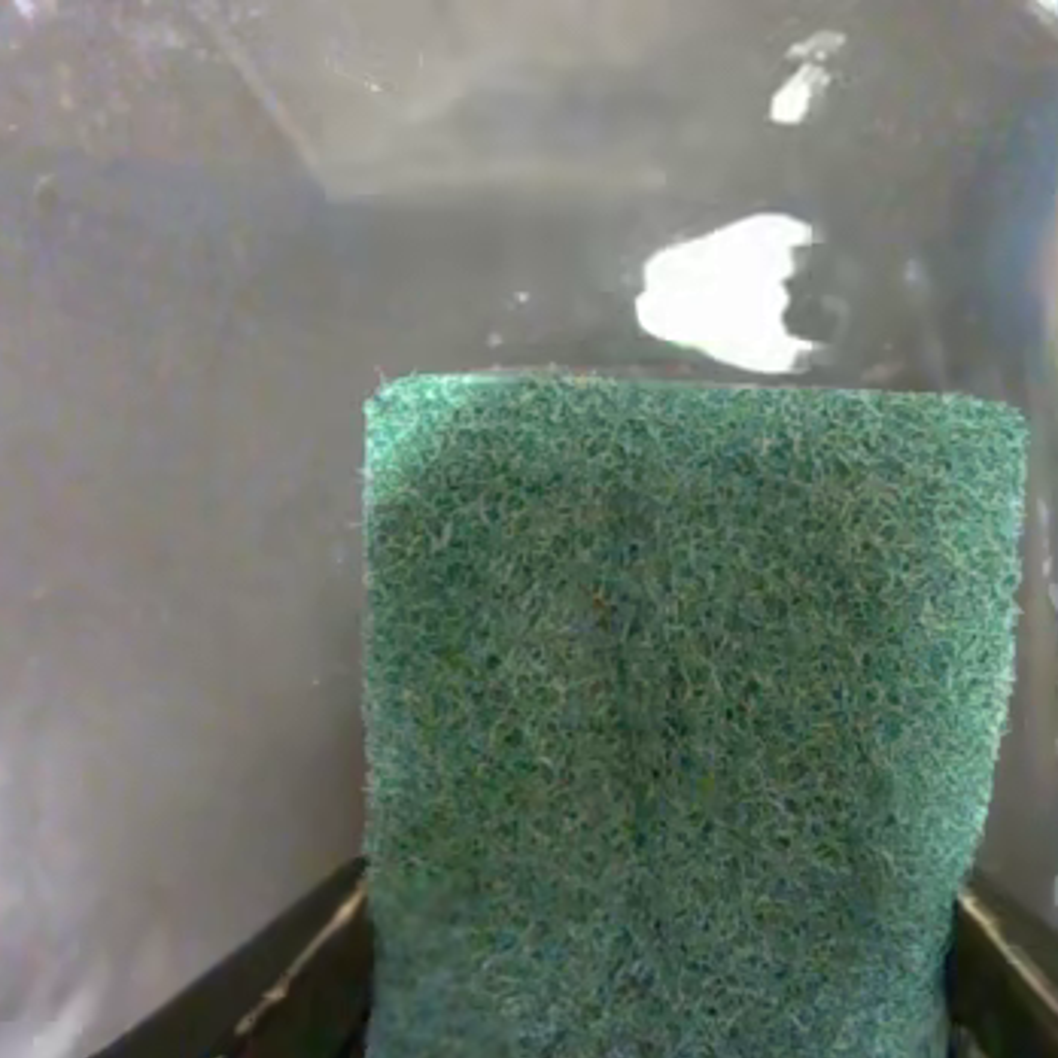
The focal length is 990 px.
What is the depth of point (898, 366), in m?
0.11
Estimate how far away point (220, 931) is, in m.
0.11
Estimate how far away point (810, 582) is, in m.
0.08
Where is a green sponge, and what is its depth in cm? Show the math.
Location: (697, 567)
Opposite edges: (369, 734), (998, 734)
Span in pixels = 998 - 369 = 629 px
True span: about 5.3 cm
Depth = focal length * true span / span in pixels = 990 * 5.3 / 629 = 8.3 cm
